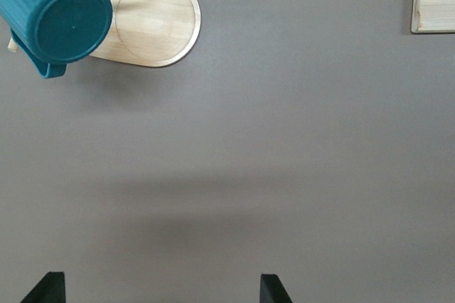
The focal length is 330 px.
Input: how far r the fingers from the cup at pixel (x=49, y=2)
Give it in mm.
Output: 203mm
